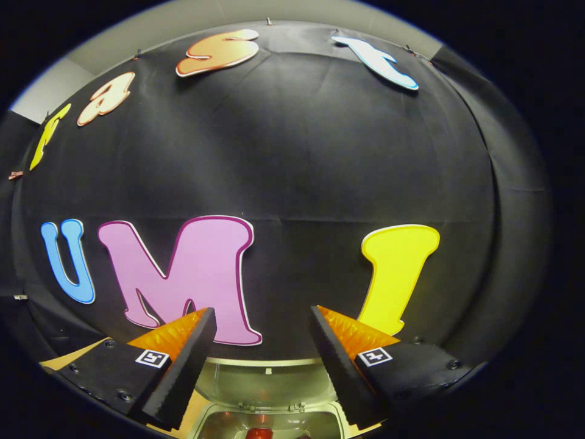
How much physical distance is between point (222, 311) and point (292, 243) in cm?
18.7

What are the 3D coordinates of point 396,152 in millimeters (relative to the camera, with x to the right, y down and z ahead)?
(180, -126, 279)

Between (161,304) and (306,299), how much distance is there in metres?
0.285

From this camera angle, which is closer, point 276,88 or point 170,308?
point 276,88

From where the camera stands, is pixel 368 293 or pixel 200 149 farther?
pixel 368 293

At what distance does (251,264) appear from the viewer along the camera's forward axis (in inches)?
11.26

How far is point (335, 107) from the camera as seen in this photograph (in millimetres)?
271

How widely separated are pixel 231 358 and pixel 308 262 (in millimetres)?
327

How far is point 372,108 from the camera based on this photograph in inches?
10.76

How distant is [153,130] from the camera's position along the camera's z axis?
25.6 cm

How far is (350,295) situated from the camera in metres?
0.297

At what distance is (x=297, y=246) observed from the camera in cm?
28.5

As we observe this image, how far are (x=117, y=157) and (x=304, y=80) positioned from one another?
39.5 cm

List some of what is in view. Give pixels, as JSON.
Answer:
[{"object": "red pop can", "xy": [259, 433]}]

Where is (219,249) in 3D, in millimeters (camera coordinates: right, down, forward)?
(-111, 51, 279)

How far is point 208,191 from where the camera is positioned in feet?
0.898

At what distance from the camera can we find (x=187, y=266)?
280 millimetres
